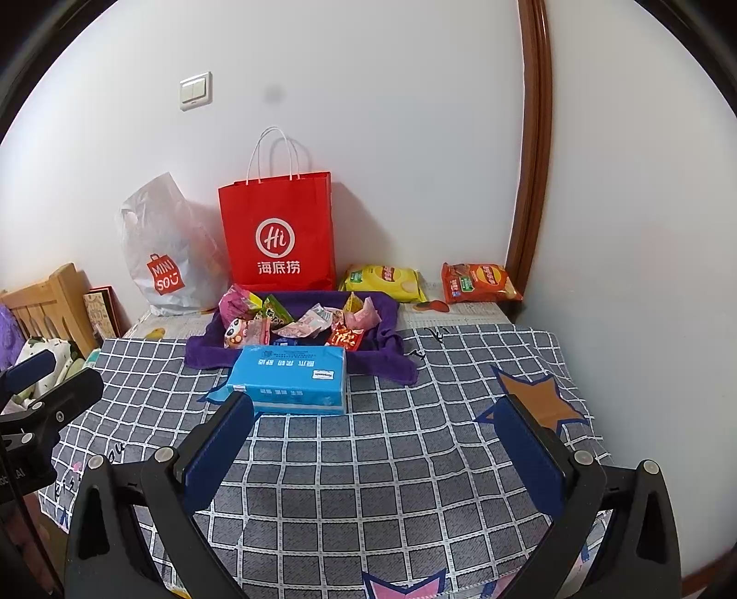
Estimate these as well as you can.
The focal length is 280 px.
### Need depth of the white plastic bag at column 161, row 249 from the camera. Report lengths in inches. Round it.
18 in

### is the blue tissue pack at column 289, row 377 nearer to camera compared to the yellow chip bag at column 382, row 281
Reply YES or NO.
YES

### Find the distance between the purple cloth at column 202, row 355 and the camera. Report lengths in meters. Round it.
0.40 m

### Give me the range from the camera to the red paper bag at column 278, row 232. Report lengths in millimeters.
524 mm

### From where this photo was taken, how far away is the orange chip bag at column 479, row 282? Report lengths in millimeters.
636 mm

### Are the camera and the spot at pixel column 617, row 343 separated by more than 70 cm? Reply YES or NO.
NO

